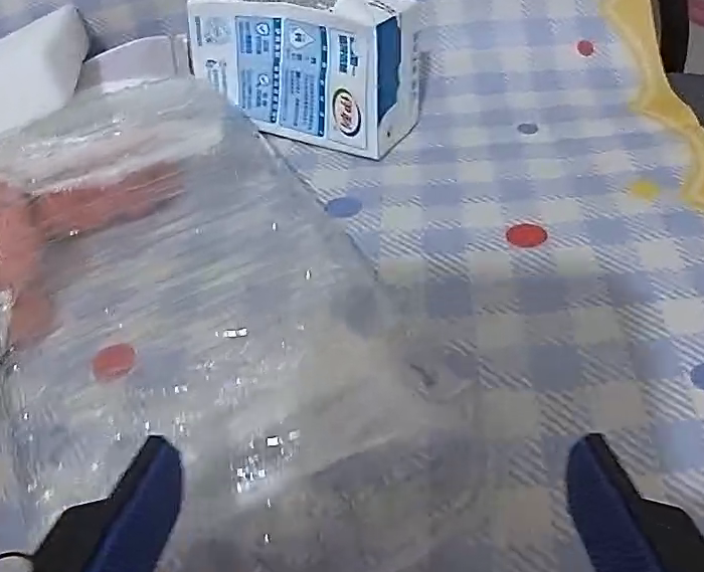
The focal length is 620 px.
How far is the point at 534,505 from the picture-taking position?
143 mm

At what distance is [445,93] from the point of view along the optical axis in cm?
30.5

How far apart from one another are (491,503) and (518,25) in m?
0.254

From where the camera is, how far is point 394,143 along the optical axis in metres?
0.275

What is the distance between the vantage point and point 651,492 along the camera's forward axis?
0.452 ft

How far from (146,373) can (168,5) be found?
8.74 inches

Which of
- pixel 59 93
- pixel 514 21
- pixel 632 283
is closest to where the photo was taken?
pixel 632 283

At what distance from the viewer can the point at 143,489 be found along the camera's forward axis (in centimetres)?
9.5

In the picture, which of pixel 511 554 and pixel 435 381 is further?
pixel 435 381

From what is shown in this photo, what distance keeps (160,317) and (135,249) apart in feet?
0.140

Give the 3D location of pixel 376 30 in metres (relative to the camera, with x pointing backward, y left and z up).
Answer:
(-0.233, -0.009, 0.102)

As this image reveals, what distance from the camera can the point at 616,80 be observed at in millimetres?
289

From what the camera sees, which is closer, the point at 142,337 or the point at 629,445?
the point at 629,445

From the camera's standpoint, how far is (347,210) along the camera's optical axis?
0.241 metres

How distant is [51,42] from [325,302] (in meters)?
0.197

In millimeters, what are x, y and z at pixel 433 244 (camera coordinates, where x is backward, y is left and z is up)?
(-220, -29, 15)

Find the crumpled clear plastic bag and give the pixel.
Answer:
(214,324)

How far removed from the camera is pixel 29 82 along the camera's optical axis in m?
0.244

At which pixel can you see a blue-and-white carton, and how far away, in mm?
[305, 62], 265 mm
